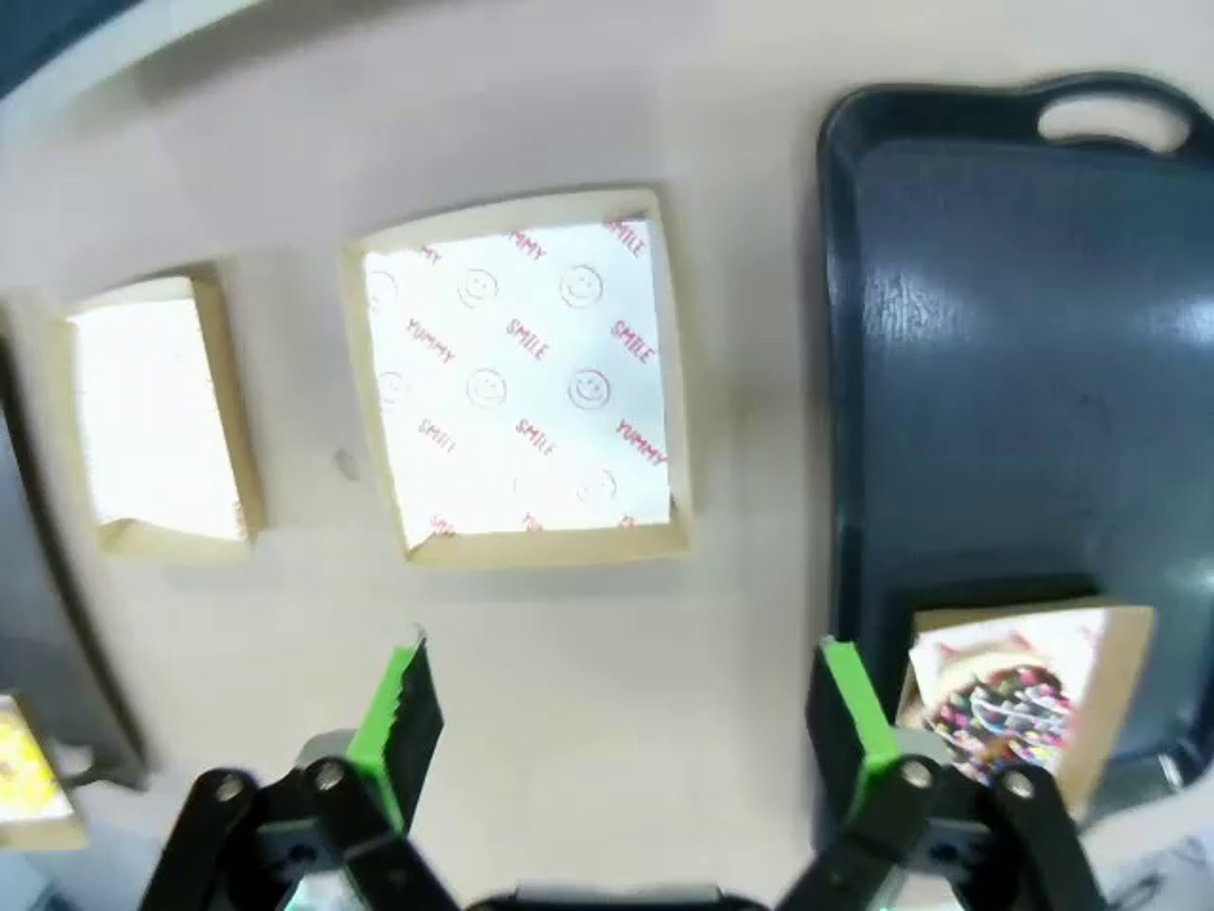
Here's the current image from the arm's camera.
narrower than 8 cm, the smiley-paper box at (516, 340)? No
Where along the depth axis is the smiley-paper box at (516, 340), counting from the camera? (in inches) 11.4 in
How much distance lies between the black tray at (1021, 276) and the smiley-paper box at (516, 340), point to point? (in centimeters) 21.9 cm
